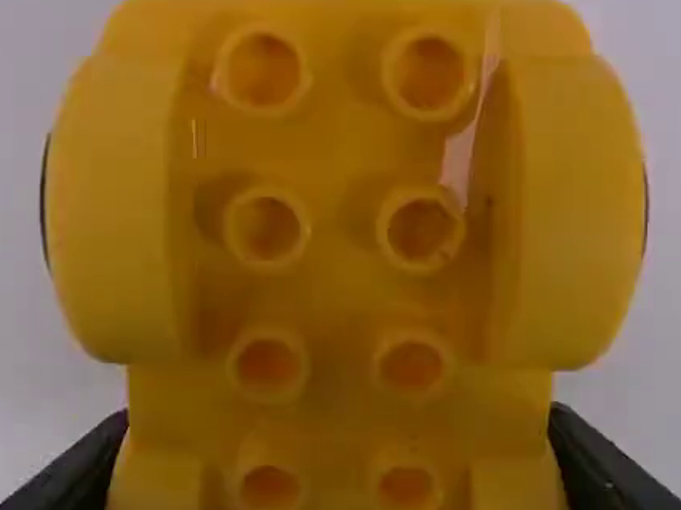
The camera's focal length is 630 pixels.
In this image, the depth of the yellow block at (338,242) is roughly 7.0 cm.
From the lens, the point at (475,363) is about 7.4 cm away.
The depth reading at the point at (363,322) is 7.3 cm.
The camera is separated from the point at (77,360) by 14.4 cm.
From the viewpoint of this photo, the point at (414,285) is 7.1 cm away.
